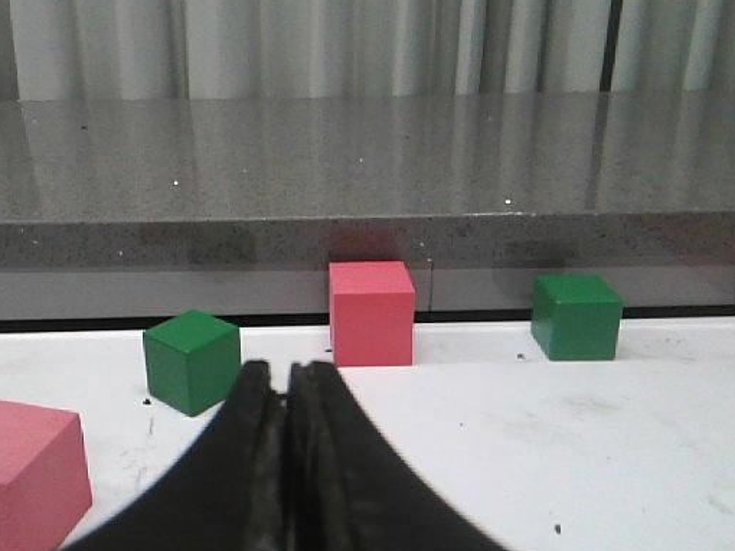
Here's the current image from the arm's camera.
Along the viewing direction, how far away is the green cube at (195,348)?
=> 0.462 meters
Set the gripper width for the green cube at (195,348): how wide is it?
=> 0.065 meters
